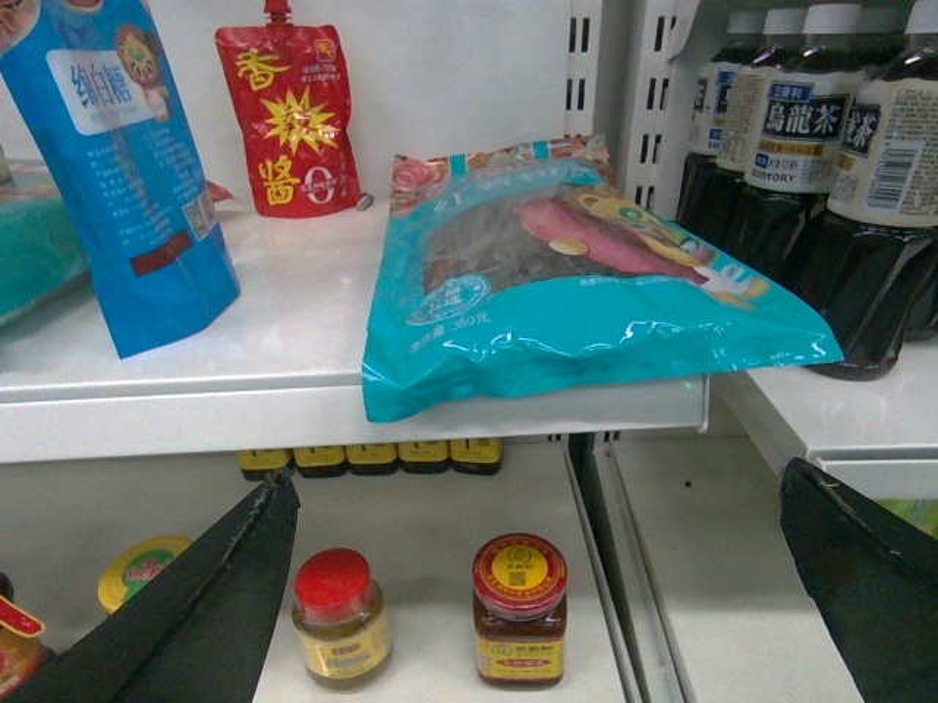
Sideways and up-down adjustment to point the claw at the teal snack bag seen at column 82, row 62, in cm? No need to be exact. Count right and down as positive.
Answer: -18, -5
Is my hand nearer to the teal noodle packet seen at column 529, row 281 or to the bottle seen at column 874, row 242?
Answer: teal noodle packet
please estimate depth for the teal snack bag seen at column 82, row 62
I need it in cm. No need to be exact.
Answer: 26
